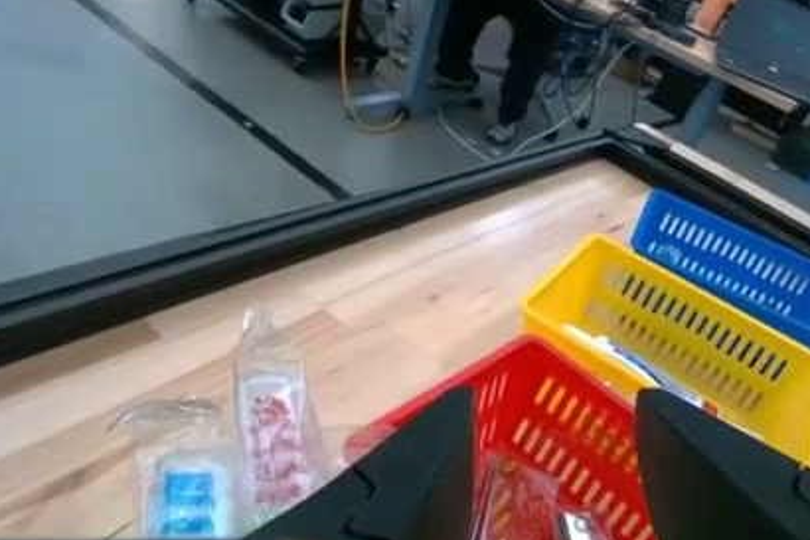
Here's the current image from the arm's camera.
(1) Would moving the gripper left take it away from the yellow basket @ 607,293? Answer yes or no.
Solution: Yes.
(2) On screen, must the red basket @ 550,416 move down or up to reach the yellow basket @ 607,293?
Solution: Up.
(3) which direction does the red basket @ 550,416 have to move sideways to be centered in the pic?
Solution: Left.
